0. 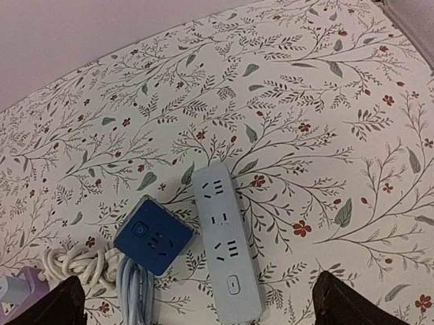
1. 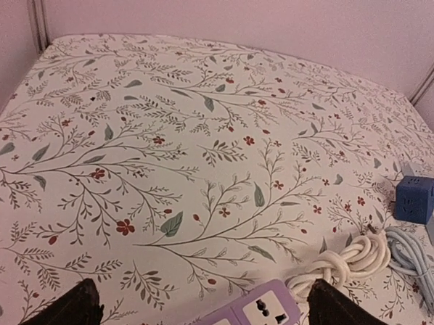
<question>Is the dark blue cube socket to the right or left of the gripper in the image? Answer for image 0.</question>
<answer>Left</answer>
